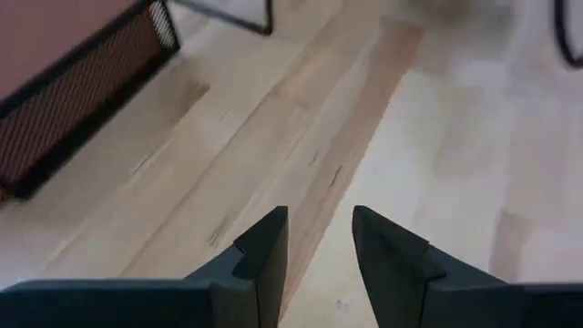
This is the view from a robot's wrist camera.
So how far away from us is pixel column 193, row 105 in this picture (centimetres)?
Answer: 23.9
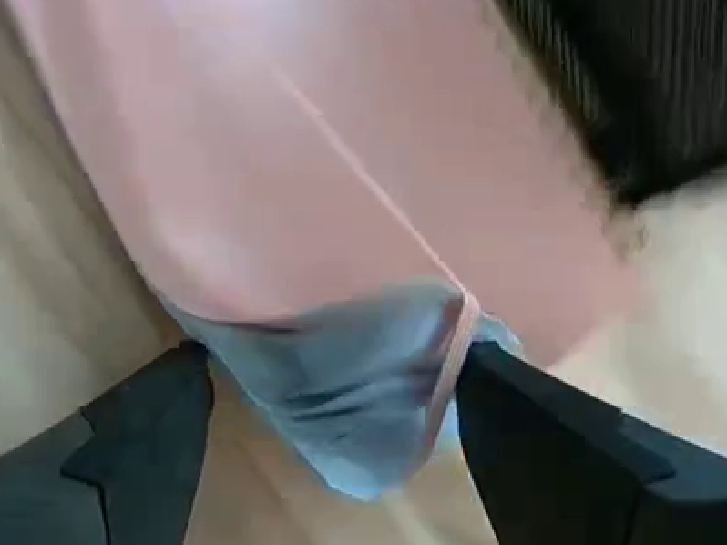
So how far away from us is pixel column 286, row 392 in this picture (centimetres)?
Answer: 10.3
